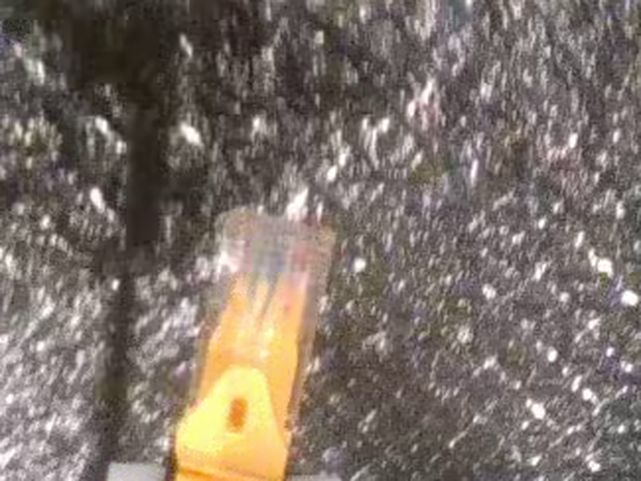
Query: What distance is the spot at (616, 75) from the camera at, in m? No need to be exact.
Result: Around 0.21 meters.
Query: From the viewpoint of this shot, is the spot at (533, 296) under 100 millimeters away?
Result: no
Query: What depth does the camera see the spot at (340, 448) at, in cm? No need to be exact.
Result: Around 24 centimeters.
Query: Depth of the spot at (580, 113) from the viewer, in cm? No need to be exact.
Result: It's 21 centimeters away.
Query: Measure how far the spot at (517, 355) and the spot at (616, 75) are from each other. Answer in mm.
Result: That's roughly 59 millimeters.
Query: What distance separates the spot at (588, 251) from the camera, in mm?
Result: Close to 231 millimeters.
